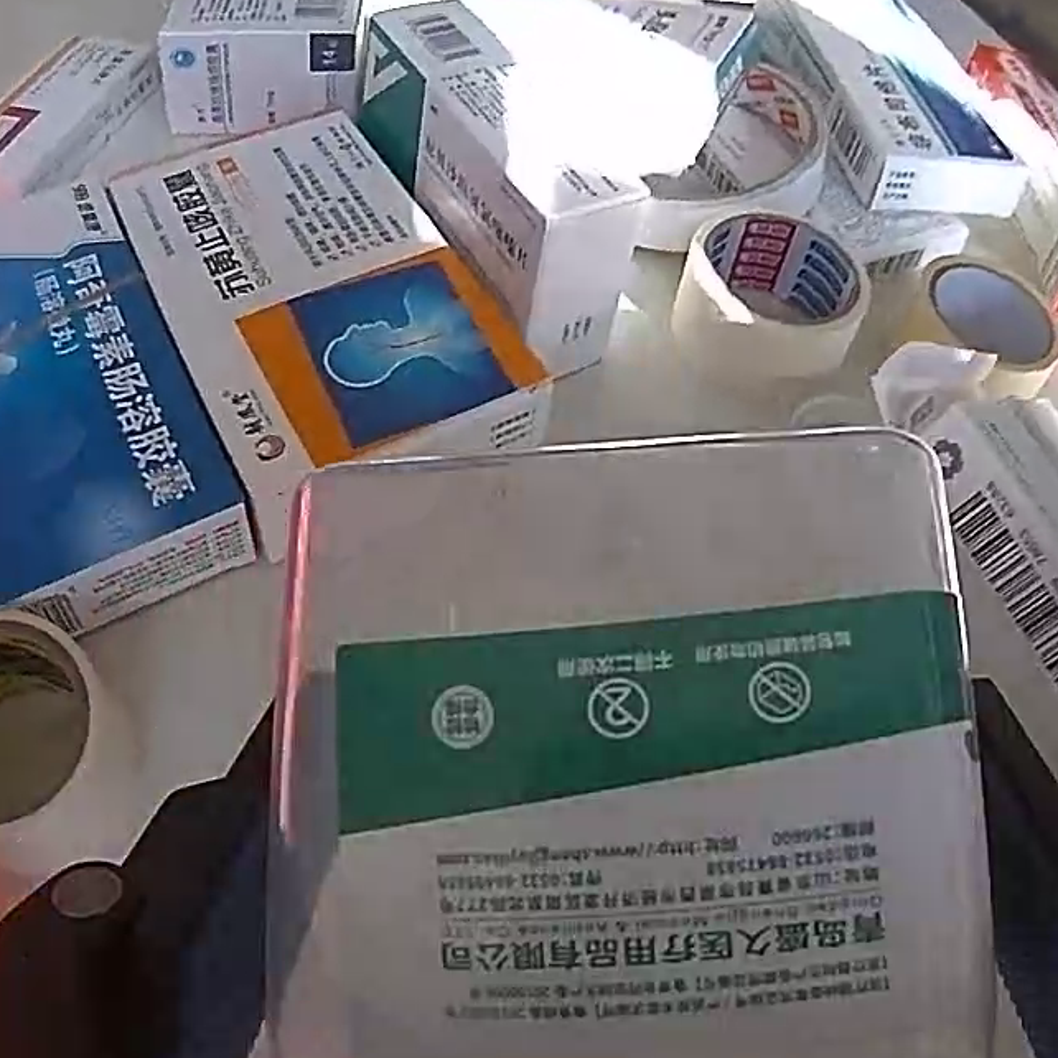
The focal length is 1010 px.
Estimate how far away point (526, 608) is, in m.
0.097
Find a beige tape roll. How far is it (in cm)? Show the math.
Pixel: (740, 323)
Endpoints: (680, 283), (861, 319)
Span in pixels = sqrt((861 - 680)**2 + (319 - 283)**2) = 185 px
Actual span ~ 5.2 cm
Depth = focal length * actual span / span in pixels = 1010 * 5.2 / 185 = 28.4 cm
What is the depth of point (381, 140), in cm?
29.5
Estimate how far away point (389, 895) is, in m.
0.084
